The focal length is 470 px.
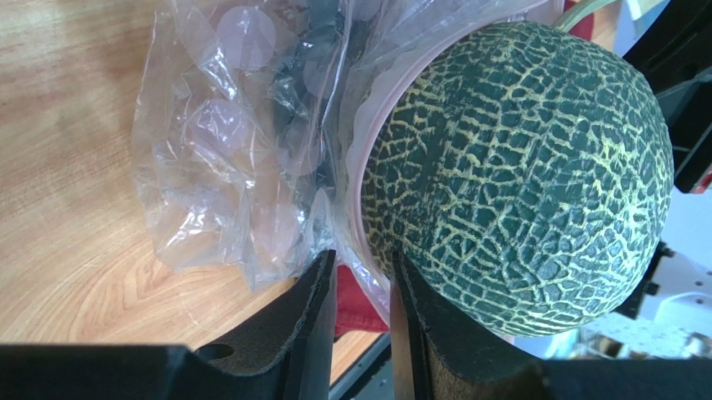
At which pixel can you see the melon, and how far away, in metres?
(525, 166), 0.131 metres

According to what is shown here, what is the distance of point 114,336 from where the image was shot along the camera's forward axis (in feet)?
0.65

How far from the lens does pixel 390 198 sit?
0.14m

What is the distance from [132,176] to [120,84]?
0.115 feet

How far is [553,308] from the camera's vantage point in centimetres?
13.8

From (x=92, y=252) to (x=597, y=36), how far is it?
1.909ft

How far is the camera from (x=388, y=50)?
17.3cm

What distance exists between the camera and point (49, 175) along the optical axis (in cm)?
15.9

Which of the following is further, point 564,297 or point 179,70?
point 179,70

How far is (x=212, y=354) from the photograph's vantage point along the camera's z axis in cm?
7.0

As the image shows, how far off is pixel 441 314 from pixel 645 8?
22.61 inches

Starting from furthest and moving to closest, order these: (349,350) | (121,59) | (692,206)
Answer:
(692,206)
(349,350)
(121,59)

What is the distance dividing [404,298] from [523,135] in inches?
2.44

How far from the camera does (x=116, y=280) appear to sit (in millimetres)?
190

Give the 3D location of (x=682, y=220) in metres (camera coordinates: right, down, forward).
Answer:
(0.516, 0.032, 0.722)

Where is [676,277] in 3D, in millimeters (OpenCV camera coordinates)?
(317, 76, 450)

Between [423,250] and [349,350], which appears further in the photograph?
[349,350]

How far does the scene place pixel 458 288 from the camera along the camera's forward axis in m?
0.14
